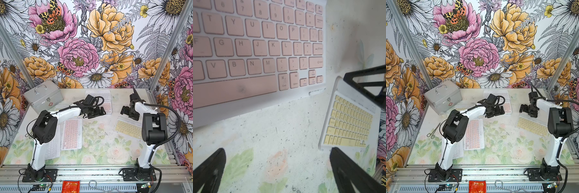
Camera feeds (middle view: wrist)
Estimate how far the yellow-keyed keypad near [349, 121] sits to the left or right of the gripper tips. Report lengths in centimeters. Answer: 18.0cm right
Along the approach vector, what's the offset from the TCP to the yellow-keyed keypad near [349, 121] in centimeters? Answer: approximately 15.6cm
